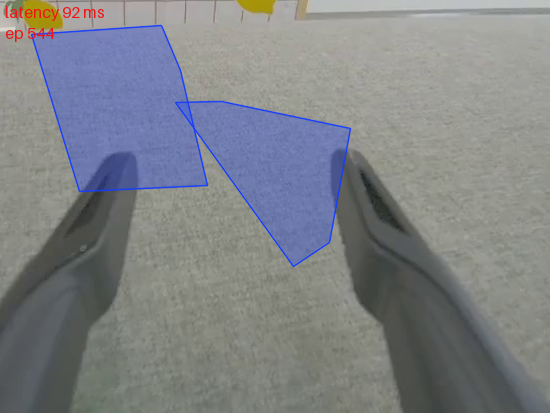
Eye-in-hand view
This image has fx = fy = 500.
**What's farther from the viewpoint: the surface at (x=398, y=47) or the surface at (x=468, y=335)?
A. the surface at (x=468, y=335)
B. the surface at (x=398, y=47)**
B

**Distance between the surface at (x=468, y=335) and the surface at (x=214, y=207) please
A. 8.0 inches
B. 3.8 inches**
B

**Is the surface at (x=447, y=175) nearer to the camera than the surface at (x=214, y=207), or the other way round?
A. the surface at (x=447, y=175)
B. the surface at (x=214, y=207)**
B

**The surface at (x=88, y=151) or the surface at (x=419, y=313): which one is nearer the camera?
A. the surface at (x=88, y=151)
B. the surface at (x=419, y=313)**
B

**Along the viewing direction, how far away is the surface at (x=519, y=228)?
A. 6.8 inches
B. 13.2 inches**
A

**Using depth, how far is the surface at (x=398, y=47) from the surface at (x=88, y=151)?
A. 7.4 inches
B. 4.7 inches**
A

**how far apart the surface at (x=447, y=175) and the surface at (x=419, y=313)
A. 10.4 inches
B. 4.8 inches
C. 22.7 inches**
B

